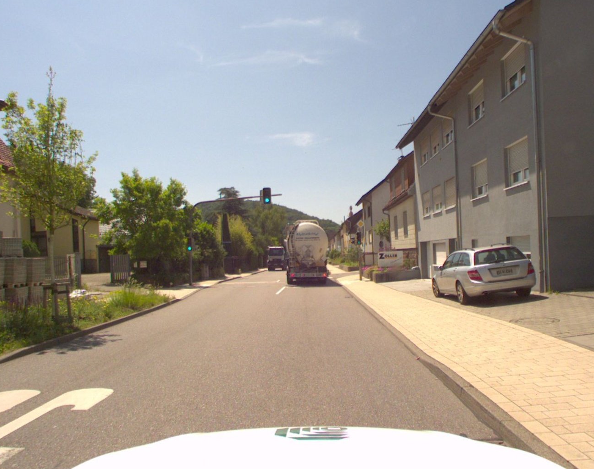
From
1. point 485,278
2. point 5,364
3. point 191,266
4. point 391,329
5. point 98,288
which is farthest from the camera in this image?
point 191,266

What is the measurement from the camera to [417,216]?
1022 inches

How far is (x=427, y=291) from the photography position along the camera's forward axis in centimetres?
1699

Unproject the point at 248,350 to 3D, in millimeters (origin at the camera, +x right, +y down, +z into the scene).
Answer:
(-808, 1947, 7409)

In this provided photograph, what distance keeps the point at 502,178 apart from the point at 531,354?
9.66m

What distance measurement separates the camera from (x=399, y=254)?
2659cm

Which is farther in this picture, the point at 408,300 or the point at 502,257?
the point at 408,300

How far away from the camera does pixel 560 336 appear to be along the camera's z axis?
21.1ft

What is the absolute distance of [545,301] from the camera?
32.7 ft

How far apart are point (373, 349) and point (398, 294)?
9631 mm

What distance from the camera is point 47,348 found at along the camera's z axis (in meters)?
8.05

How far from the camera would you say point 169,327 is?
34.2 ft

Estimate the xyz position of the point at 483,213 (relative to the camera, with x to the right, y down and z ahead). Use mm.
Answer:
(6649, -694, 15776)

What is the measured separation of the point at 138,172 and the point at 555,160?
937 inches

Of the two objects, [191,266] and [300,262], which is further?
[191,266]

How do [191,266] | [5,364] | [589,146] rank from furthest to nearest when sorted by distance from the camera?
[191,266] > [589,146] > [5,364]

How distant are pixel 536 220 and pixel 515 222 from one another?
1291 mm

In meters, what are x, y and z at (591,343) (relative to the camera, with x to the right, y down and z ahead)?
(3.98, 1.46, 5.88)

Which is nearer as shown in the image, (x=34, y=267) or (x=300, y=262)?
(x=34, y=267)

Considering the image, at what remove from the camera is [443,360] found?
19.7ft

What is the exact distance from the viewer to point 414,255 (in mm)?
26611

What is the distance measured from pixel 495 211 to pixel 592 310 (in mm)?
6995

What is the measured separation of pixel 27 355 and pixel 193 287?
1975 centimetres
